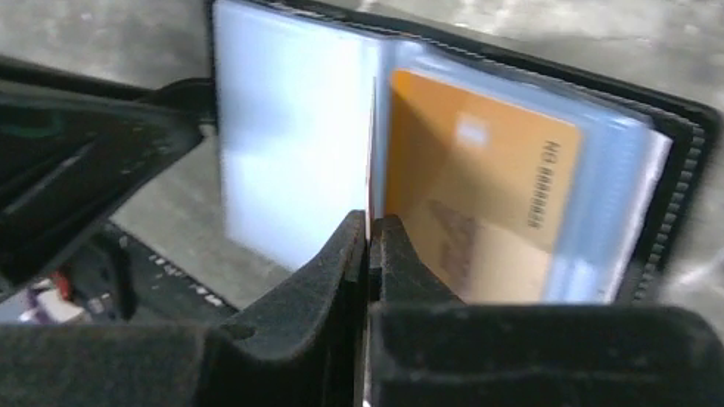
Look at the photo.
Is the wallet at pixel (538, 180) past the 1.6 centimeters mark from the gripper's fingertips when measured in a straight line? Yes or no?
Yes.
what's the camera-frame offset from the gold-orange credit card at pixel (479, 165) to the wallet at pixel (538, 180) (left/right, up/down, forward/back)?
Right by 1.4 centimeters, then down by 0.4 centimeters, then back by 0.7 centimeters.
